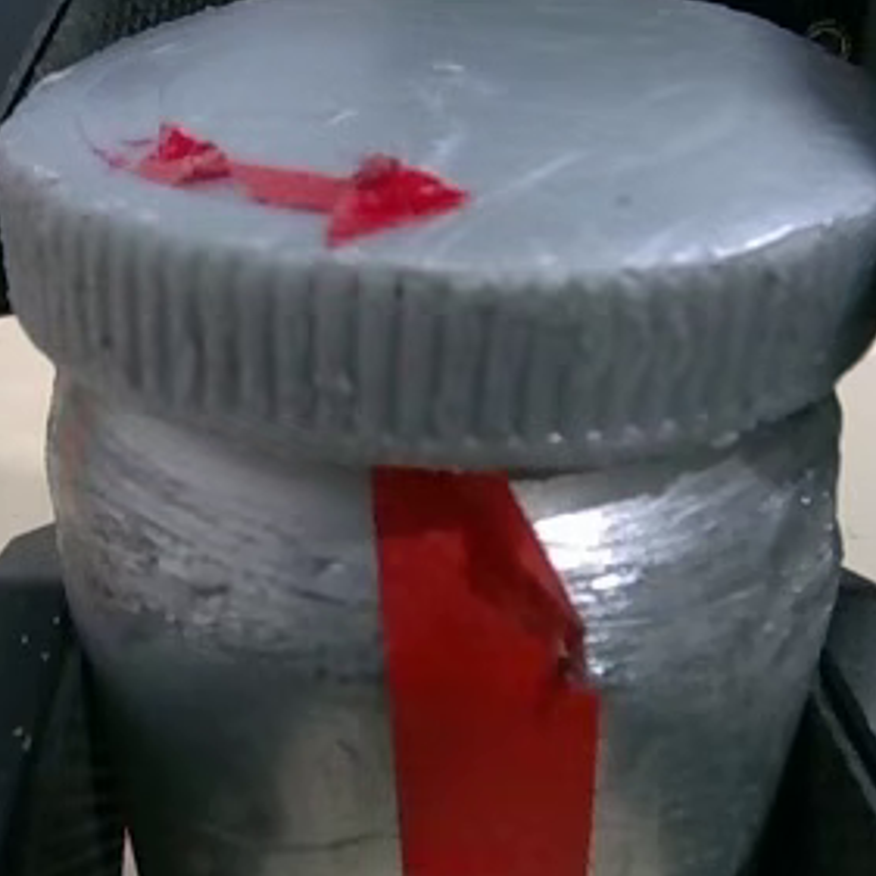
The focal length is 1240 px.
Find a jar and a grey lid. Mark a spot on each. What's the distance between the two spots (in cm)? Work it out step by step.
Jar: pixel (671, 160), depth ≈ 6.0 cm
Grey lid: pixel (653, 279), depth ≈ 5.3 cm
Difference in the image plane ≈ 0.8 cm
Depth difference = 6.0 − 5.3 = 0.7 cm
Total distance = √(difference in the image plane² + depth difference²) = √(0.8² + 0.7²) = 1.1 cm
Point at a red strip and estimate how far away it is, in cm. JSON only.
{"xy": [490, 699], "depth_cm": 5.9}
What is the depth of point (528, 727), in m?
0.059
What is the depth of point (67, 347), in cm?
6.2
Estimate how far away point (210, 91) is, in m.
0.070
